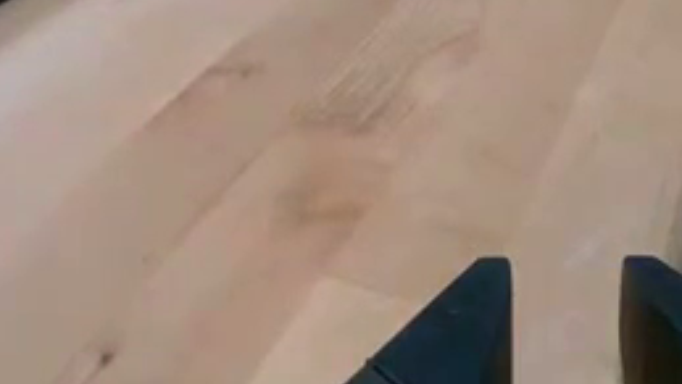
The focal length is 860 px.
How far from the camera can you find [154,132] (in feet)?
1.051

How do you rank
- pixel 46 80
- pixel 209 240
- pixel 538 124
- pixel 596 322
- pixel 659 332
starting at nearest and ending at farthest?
pixel 659 332 < pixel 596 322 < pixel 209 240 < pixel 538 124 < pixel 46 80

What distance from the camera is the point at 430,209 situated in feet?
0.913

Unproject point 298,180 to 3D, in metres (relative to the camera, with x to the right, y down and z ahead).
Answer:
(-0.013, -0.004, 0.294)

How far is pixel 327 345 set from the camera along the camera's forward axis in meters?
0.240

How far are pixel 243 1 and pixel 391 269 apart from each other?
0.594ft

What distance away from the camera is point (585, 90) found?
323mm

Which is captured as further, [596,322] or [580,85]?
[580,85]

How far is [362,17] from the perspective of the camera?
1.232ft

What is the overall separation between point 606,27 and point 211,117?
170 mm

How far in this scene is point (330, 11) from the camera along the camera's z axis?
0.379 meters

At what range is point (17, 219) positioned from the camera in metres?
0.289

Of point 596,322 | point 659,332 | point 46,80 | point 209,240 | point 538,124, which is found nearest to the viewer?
point 659,332

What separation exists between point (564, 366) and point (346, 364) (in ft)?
0.193

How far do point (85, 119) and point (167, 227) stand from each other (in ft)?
0.234

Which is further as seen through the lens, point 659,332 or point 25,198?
point 25,198

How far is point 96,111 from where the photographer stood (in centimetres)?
33.3

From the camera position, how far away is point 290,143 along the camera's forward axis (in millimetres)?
309

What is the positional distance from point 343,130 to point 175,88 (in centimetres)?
7.2

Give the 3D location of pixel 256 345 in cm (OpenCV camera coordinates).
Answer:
(-2.2, 4.2, 24.2)

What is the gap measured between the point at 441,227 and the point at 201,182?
0.083 m

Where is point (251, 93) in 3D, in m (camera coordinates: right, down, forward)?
(-0.033, -0.038, 0.336)
